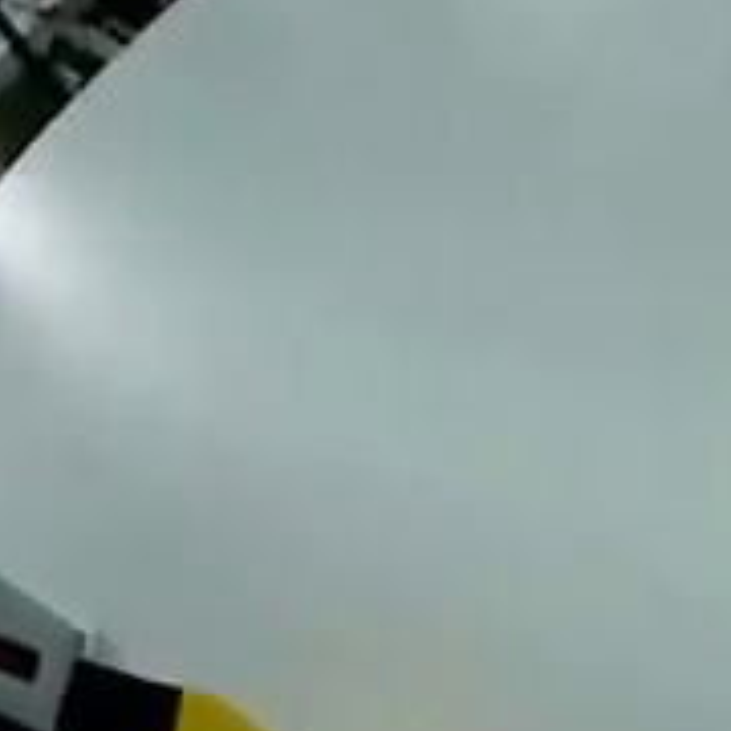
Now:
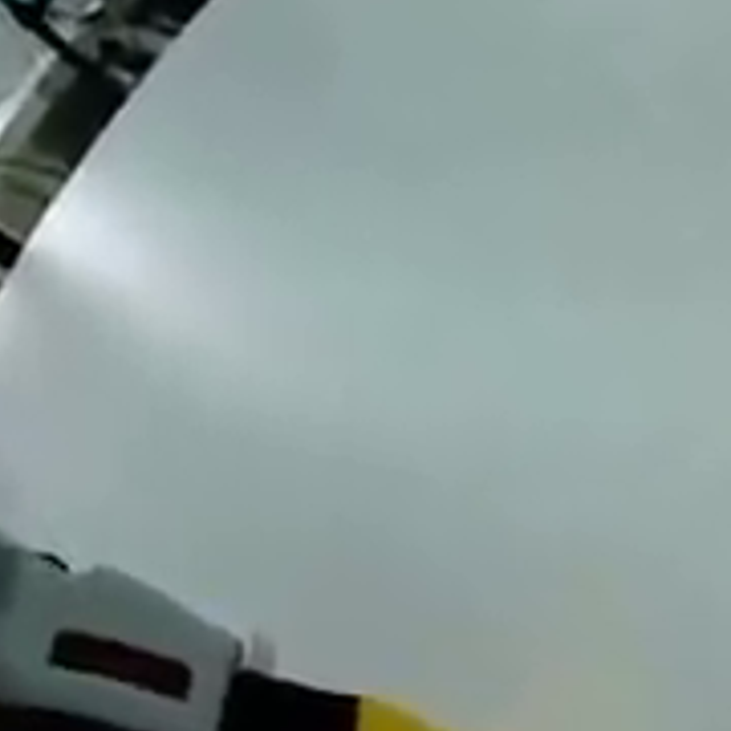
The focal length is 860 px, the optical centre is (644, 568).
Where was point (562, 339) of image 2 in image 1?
[418, 374]
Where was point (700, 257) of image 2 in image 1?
[552, 307]
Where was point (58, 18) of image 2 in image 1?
[15, 8]
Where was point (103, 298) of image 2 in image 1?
[18, 298]
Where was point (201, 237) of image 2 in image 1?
[113, 248]
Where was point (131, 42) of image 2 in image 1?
[82, 43]
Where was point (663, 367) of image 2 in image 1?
[504, 406]
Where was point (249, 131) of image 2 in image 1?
[173, 150]
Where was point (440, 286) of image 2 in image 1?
[319, 316]
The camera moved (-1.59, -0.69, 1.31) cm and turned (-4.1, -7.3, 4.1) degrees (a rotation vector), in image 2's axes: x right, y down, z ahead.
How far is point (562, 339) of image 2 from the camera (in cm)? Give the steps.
Same point in image 1: (418, 374)
Lens distortion: too large to triangulate
Depth ≈ 21.2 cm
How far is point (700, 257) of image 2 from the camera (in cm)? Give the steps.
Same point in image 1: (552, 307)
Lens distortion: too large to triangulate
Depth ≈ 20.1 cm
